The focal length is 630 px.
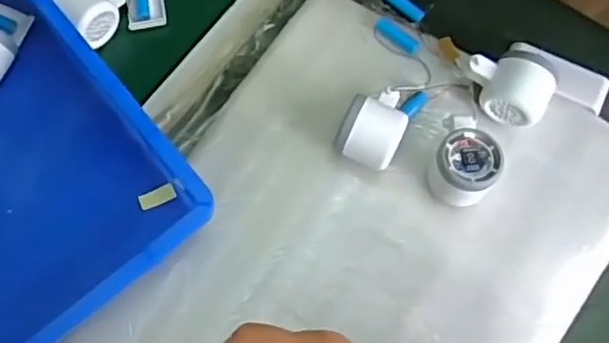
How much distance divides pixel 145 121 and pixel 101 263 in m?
0.141

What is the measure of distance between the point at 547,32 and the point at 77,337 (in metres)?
0.546

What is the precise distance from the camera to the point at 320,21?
2.172 feet

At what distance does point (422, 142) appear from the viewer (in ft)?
1.996

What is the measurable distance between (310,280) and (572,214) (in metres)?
0.248

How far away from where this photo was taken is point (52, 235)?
589 millimetres

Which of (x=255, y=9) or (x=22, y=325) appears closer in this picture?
(x=22, y=325)

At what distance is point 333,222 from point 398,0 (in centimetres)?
25.0

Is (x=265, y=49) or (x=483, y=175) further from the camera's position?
(x=265, y=49)

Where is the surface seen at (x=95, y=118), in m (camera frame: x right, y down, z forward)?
(-0.207, -0.053, 0.619)

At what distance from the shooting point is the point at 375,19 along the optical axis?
0.668 meters

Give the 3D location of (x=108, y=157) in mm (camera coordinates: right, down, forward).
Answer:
(-190, -14, 608)

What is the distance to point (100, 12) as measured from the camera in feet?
2.056

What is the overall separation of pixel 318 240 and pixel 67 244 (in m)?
0.235

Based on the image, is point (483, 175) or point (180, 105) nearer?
point (483, 175)

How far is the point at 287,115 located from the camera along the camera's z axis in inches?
24.43

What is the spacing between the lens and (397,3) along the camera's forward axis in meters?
0.670

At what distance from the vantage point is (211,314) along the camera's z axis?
578 mm

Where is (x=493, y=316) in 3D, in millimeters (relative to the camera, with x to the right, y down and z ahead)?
(167, 129, 572)

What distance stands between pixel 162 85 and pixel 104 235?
0.164 meters

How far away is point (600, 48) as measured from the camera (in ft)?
2.135
